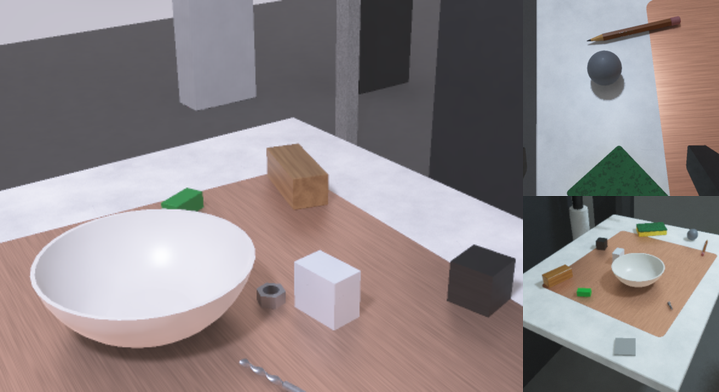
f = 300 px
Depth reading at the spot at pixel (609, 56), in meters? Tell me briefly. Estimated at 0.351 m.
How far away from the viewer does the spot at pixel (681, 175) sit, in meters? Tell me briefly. I'd say 0.331 m.
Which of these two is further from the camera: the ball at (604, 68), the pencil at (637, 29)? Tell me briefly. It's the pencil.
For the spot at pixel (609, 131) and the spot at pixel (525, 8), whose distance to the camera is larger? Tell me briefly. The spot at pixel (525, 8) is farther.
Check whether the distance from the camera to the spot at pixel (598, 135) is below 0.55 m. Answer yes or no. yes
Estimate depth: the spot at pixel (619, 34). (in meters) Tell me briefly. Maybe 0.403 m.
